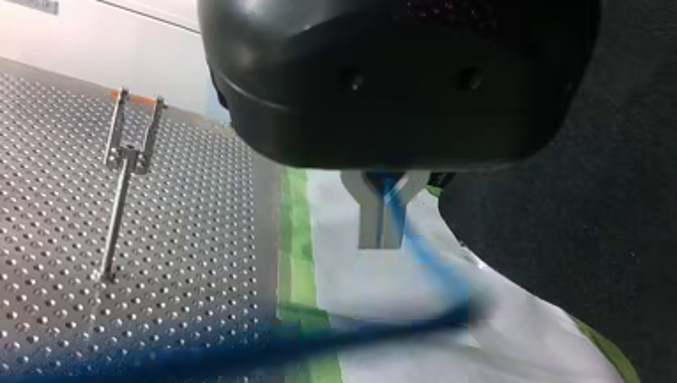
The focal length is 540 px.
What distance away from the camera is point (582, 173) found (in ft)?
2.345

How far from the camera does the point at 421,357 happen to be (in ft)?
1.699

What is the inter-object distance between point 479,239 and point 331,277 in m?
0.340

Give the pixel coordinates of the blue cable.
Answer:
(313, 339)

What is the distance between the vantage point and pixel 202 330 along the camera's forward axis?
17.23 inches

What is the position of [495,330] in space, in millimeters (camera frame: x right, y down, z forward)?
(186, 165, 629)

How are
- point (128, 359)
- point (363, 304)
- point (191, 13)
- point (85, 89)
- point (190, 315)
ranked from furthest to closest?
point (191, 13)
point (85, 89)
point (363, 304)
point (190, 315)
point (128, 359)

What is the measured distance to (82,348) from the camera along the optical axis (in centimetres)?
38.0

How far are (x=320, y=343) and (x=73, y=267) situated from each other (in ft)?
0.719

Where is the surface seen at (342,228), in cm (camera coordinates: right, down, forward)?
(0.5, 4.9, 70.2)

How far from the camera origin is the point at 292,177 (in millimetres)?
781

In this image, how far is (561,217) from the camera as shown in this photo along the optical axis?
2.436 feet

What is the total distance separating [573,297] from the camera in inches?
28.75

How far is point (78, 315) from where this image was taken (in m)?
0.407

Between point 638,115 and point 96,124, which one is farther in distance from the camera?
point 96,124

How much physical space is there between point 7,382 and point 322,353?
0.764ft

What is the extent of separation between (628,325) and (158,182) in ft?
1.993

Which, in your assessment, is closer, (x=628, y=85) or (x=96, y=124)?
(x=628, y=85)
